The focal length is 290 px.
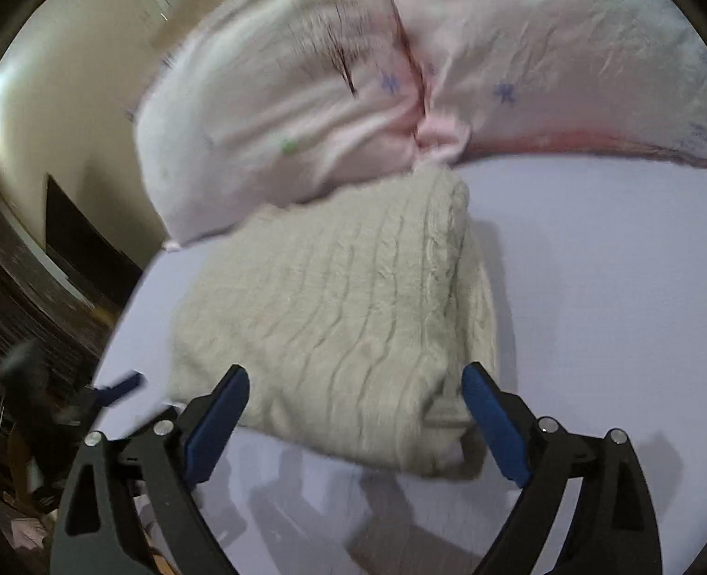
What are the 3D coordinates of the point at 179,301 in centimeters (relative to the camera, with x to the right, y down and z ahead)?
(-27.9, 2.0, 39.6)

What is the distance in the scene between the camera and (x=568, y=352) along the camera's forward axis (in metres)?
0.132

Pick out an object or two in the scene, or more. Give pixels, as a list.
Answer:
- wall (47, 114)

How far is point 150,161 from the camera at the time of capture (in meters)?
0.382

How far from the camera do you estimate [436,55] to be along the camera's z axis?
218 millimetres

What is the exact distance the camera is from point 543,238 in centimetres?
17.8

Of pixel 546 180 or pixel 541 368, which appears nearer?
pixel 541 368

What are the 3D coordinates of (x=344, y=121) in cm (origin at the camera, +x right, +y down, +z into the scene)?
(-1.0, -18.1, 27.3)

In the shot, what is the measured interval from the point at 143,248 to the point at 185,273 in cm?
78.0

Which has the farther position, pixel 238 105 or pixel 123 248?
pixel 123 248

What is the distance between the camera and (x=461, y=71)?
0.207 meters

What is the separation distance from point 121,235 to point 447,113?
4.038ft

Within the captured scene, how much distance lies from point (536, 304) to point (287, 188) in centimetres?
30.5

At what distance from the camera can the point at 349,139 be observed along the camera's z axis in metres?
0.277

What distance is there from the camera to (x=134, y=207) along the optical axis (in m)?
0.758

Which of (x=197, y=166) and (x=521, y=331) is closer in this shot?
(x=521, y=331)

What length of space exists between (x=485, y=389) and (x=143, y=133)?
653 mm

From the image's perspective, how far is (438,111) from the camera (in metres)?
0.257
